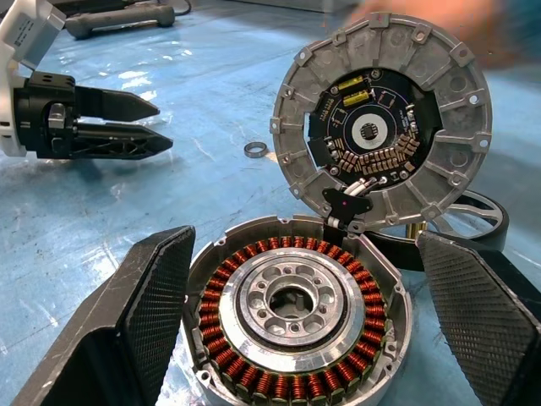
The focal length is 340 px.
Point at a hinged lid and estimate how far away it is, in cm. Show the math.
Location: (381, 128)
Endpoints: (284, 173), (483, 77)
Apparent size = sqrt((483 - 284)^2 + (173 - 77)^2) = 221 px
Real size: about 9.0 cm
Distance from the camera = focal length * real size / apparent size = 340 * 9.0 / 221 = 13.8 cm
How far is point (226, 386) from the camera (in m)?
0.118
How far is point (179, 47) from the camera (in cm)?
56.8
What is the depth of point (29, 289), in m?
0.184
